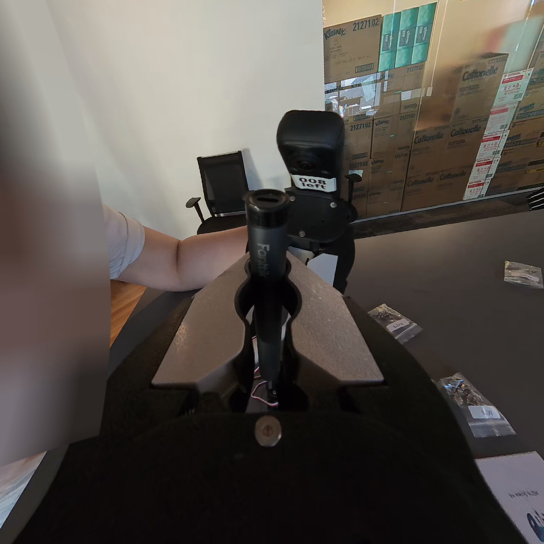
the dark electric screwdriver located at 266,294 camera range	11.3 centimeters
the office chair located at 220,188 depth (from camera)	227.5 centimeters
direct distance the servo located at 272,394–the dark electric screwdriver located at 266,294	16.9 centimeters
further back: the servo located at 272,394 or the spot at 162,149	the spot at 162,149
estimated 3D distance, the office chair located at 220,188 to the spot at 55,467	229.8 centimeters
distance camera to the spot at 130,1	158.9 centimeters
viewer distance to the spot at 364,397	6.0 centimeters
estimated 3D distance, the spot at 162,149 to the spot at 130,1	91.8 centimeters
